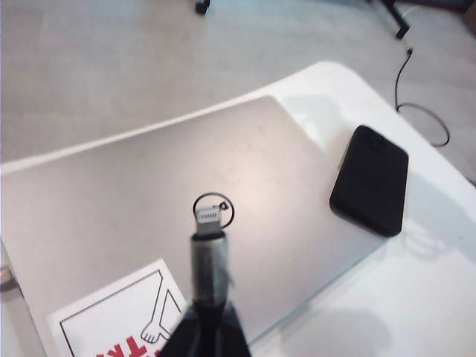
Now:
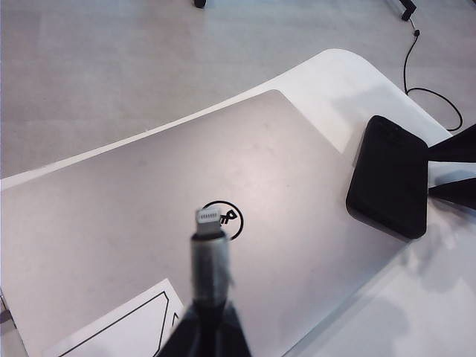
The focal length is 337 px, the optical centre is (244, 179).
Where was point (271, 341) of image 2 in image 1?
[254, 320]
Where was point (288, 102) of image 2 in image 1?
[281, 107]
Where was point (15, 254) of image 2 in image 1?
[23, 230]
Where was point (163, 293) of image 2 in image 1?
[157, 271]
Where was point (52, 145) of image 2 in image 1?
[48, 139]
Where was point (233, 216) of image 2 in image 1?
[225, 207]
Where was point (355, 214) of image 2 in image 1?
[337, 212]
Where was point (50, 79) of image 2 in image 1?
[50, 74]
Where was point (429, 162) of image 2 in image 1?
[409, 169]
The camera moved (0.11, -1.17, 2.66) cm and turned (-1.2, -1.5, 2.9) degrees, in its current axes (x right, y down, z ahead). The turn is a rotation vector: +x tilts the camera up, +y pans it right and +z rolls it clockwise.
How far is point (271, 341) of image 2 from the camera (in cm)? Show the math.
Same point in image 1: (254, 320)
Lens distortion: small
With the camera's turn undone = (254, 320) rotated by (1.2, 1.5, -2.9) degrees = (270, 311)
Shift in y = 311 - 341 = -30 px
Pixels from centre = 311 - 179 = 132 px
Depth = (focal length * move down - pixels from centre * move ahead) / shift = (337 * (-1.17) - 132 * 2.66) / (-30) = (-394.29 - 351.12) / (-30) = -745.41 / (-30) = 24.8 cm
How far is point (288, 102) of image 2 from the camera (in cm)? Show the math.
Same point in image 1: (281, 107)
Lens distortion: small
With the camera's turn undone = (281, 107) rotated by (1.2, 1.5, -2.9) degrees = (286, 97)
Shift in y = 97 - 102 = -5 px, too small to triangulate
Depth ~ 40.3 cm
